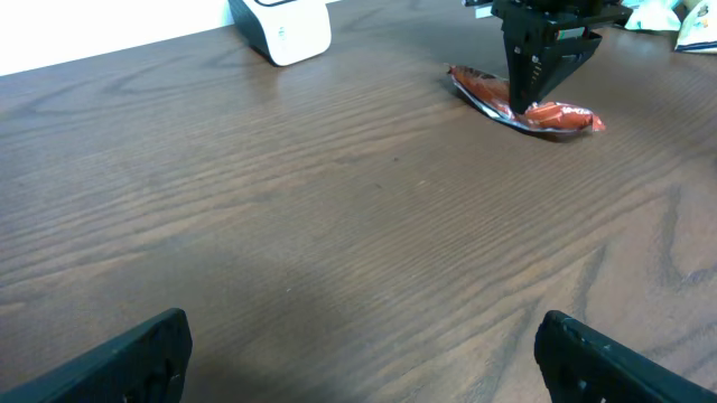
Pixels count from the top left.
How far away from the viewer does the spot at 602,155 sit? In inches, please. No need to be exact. 14 in
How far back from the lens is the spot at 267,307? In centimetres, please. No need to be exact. 24 cm
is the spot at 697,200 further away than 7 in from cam yes
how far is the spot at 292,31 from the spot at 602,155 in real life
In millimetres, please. 356 mm
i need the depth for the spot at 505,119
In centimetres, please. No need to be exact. 37 cm
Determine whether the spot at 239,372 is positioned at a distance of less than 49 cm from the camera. yes
